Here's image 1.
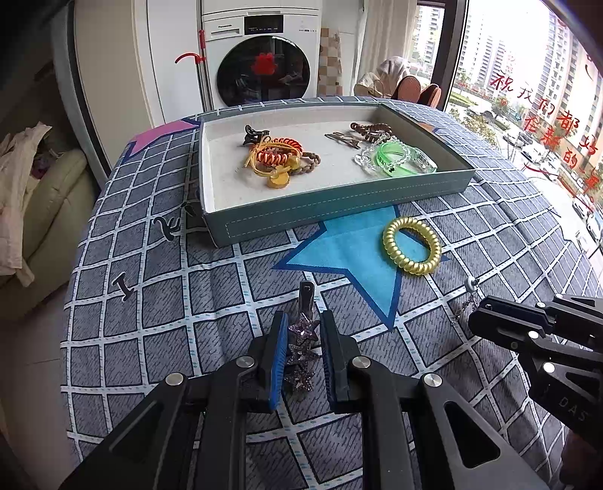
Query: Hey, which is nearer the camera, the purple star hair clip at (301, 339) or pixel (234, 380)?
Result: pixel (234, 380)
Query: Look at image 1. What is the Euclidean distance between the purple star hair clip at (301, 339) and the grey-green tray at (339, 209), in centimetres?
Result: 10.6 centimetres
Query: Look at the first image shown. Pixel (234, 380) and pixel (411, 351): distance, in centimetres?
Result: 10.9 centimetres
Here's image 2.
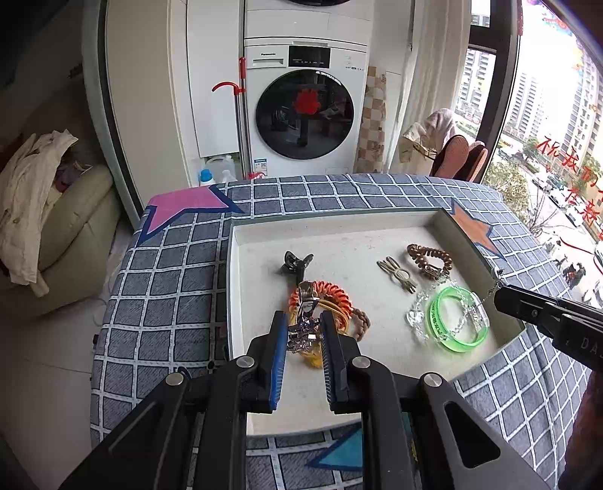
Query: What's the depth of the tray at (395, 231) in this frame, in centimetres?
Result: 29.6 centimetres
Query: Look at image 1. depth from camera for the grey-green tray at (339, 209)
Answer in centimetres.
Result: 18.2 centimetres
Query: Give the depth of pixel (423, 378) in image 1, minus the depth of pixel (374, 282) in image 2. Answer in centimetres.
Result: -17.1 centimetres
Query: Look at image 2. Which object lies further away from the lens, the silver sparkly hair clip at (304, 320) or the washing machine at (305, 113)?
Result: the washing machine
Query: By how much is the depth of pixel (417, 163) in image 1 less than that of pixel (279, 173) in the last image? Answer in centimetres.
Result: 96.5 centimetres
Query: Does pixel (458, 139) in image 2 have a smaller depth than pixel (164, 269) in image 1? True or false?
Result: false
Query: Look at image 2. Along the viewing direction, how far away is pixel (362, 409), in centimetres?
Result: 6.5 centimetres
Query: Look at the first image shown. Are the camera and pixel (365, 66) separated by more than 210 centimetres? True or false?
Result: false
